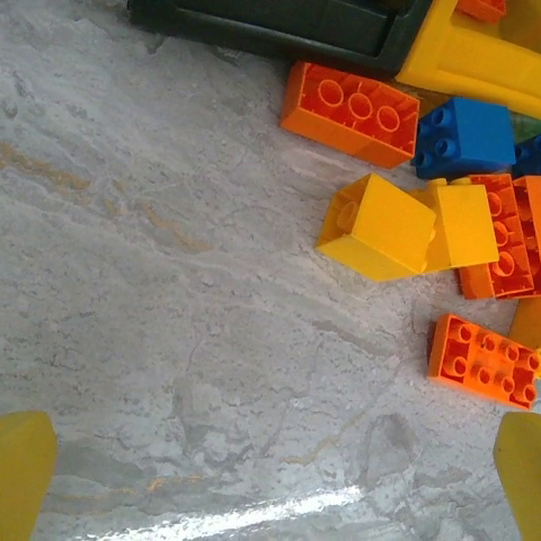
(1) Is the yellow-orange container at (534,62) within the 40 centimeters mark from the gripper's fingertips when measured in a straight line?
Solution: yep
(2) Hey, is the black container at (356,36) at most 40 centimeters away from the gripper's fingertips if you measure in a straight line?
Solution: yep
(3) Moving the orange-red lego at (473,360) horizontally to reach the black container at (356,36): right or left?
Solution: left
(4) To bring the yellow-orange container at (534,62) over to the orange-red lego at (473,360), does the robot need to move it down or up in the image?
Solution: down
